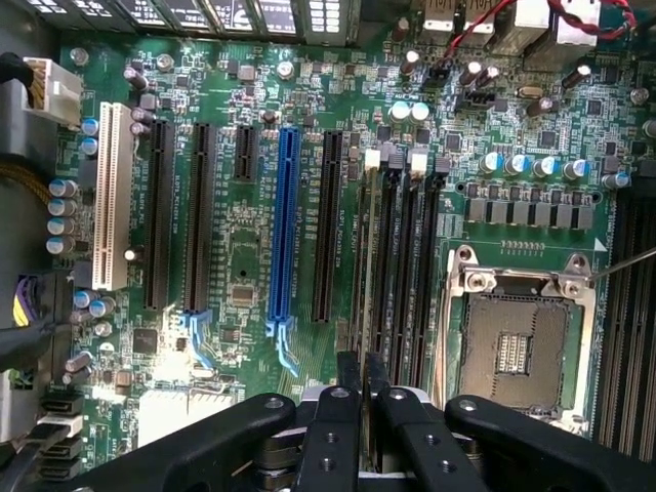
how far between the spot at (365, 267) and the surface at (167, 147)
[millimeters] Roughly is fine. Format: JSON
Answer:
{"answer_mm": 109}
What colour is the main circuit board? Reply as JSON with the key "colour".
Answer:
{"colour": "green"}
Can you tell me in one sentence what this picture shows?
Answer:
A black gripper reaches over a computer motherboard with long expansion slots, memory slots and an open processor socket.
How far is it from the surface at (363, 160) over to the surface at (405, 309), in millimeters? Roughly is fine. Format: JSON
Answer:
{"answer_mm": 74}
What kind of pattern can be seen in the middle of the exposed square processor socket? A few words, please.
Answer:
a grid of small openings
